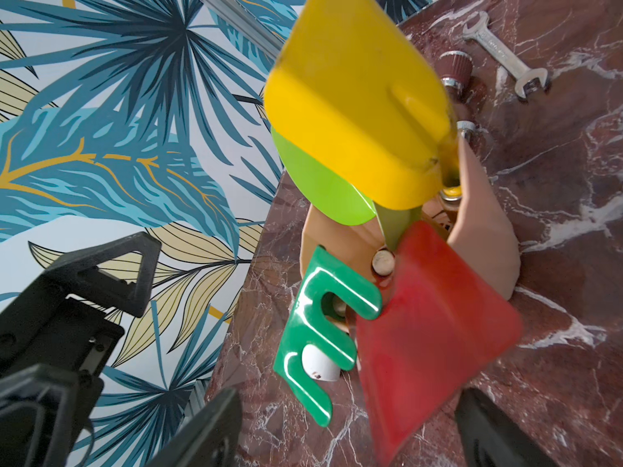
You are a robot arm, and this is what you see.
Lining the jaws up with the red square plastic shovel requires a translation of 3.0 cm right and 2.5 cm up.
Lining the jaws up with the silver metal wrench requires a translation of 14.1 cm right and 14.5 cm up.
Lining the jaws up with the yellow plastic scoop requires a translation of 0.2 cm right and 8.6 cm up.
To be level with the silver metal wrench, the gripper must still advance 31.4 cm.
The gripper's remaining advance to be level with the yellow plastic scoop is 4.9 cm.
Counting only the direction the gripper points, the red square plastic shovel is ahead of the jaw tips by 0.7 cm.
